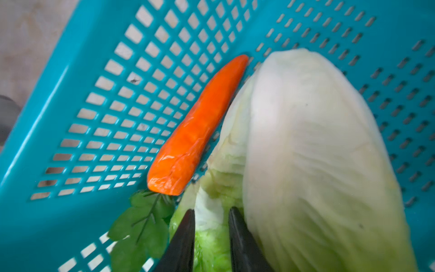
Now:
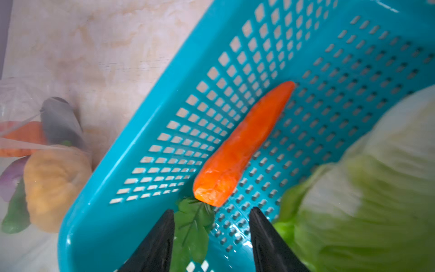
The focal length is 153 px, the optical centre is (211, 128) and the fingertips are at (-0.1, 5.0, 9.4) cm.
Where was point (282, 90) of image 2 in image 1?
[234, 65]
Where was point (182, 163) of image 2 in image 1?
[143, 151]
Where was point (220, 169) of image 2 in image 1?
[174, 154]
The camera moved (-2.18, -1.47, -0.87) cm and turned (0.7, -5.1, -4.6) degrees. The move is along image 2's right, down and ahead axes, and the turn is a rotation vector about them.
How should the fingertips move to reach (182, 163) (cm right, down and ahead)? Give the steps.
Match in image 1: (143, 151)
Lens distortion: small
With the camera's turn undone = (143, 151) rotated by (-0.7, 5.1, 4.6) degrees = (157, 147)
Shift in x = 157 - 182 = -25 px
Pixels from centre = 157 - 211 = -54 px
Depth = (focal length * move right - pixels from centre * move ahead) / shift = (153 * (-2.18) - (-54) * (-0.87)) / (-25) = (-333.54 - 46.98) / (-25) = -380.52 / (-25) = 15.2 cm
Right of the camera ~ -2.9 cm
Down from the camera ~ 3.2 cm
From the fingertips = (right, down, depth) - fingertips = (-2.9, 3.2, 15.2) - (-0.1, 5.0, 9.4) = (-2.8, -1.8, 5.8) cm
If I closed now, would that point be between the fingertips? no
